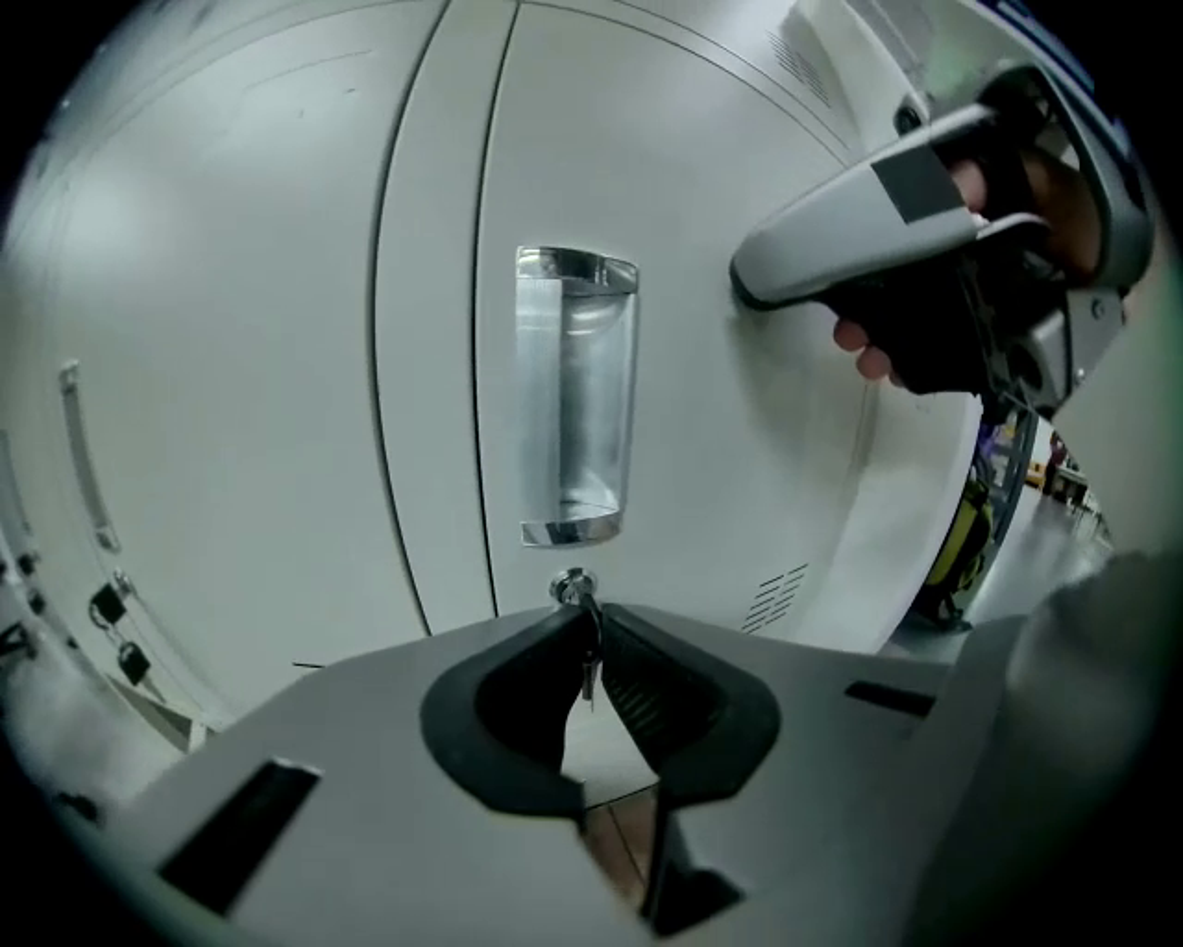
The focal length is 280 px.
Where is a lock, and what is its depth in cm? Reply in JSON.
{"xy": [573, 590], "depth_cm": 13.5}
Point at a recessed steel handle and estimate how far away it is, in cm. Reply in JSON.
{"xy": [573, 396], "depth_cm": 10.2}
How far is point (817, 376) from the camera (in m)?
0.141
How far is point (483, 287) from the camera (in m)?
0.081
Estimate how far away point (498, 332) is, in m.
0.087
